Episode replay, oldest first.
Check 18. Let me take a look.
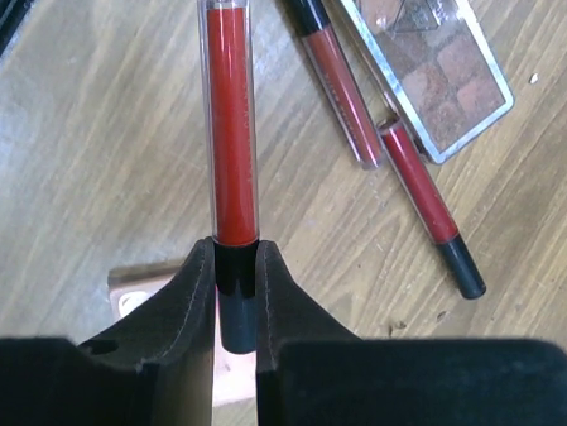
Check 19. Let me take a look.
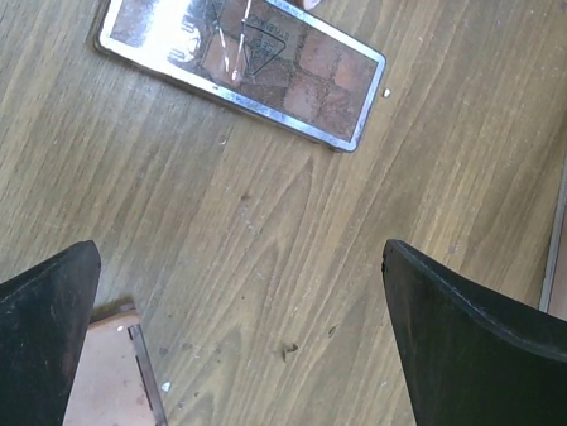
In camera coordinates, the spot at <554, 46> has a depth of 313 millimeters.
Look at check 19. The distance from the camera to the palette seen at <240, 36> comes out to 208 millimeters.
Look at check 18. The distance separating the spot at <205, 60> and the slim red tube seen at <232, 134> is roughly 20 millimeters.
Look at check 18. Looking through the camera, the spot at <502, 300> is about 280 millimeters away.
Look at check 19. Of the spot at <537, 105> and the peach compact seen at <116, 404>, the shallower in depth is the peach compact seen at <116, 404>.
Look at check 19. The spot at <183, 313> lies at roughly 231 millimeters from the camera.
